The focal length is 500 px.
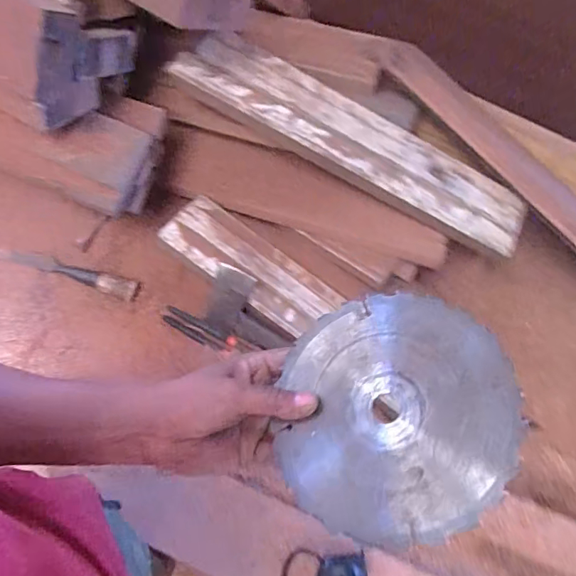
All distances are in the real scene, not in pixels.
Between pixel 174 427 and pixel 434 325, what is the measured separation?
0.198 m

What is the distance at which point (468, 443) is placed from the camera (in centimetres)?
31.3

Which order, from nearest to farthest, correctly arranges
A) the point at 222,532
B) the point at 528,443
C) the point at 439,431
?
the point at 439,431, the point at 222,532, the point at 528,443

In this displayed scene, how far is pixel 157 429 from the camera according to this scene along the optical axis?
360 millimetres

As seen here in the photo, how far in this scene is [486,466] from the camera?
30.3 centimetres

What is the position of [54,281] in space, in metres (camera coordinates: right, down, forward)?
(-0.404, -0.010, 0.868)

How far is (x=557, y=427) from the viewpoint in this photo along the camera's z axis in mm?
1012

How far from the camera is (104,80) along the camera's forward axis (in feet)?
2.574

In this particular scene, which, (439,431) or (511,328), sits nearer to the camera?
(439,431)

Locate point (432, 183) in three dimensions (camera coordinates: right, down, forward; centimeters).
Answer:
(24.4, -17.6, 84.8)

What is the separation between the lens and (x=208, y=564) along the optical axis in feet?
2.328

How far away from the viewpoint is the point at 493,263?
1037 millimetres

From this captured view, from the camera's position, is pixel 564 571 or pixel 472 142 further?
pixel 472 142

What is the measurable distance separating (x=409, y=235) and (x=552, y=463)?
519 mm

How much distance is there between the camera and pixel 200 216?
905mm

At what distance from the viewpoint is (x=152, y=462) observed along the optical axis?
0.365 meters

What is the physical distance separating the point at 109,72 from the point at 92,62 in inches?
2.11

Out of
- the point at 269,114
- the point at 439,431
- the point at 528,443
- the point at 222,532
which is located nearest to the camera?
the point at 439,431

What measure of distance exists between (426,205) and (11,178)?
683 mm

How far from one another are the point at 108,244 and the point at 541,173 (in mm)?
882

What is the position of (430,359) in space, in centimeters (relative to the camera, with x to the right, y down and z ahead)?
(9.8, 4.9, 34.5)

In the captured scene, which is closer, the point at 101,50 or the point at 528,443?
the point at 101,50

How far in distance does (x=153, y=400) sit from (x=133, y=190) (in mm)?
560
